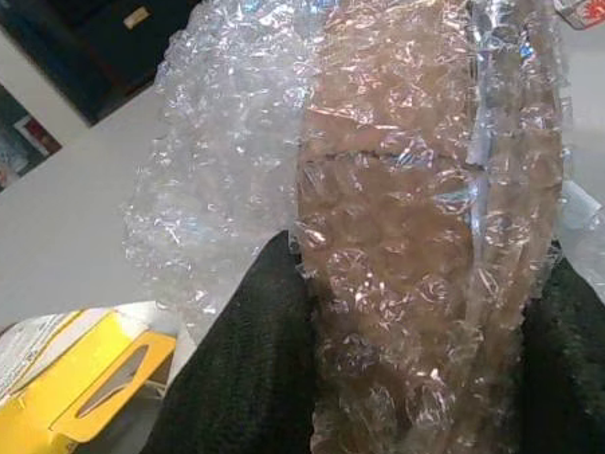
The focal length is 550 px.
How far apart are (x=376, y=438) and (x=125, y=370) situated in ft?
0.521

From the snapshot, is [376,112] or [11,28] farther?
[11,28]

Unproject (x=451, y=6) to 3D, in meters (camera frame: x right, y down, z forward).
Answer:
(0.024, -0.035, 0.083)

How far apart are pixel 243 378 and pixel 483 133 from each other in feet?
0.150

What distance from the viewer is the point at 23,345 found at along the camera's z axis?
0.796 feet

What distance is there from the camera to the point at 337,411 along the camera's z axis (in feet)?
0.267

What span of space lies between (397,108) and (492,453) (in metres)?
0.051

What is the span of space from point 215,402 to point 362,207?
3.2cm

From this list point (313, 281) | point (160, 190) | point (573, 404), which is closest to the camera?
point (573, 404)

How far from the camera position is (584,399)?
0.059 m

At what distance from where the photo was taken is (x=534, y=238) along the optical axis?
7.1cm

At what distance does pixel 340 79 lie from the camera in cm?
8.5

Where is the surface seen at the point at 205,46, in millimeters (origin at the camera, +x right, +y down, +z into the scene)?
(-19, -36, 111)

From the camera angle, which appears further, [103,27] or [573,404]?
[103,27]

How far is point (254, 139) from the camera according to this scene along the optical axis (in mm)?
101

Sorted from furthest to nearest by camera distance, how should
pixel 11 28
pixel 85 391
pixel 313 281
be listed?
pixel 11 28
pixel 85 391
pixel 313 281

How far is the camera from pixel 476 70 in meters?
0.078

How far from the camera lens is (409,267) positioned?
74 millimetres

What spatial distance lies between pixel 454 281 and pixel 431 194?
0.012m

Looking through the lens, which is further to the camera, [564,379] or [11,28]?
[11,28]

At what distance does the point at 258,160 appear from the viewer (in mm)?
100

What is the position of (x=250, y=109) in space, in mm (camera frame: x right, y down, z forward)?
(-9, -22, 102)
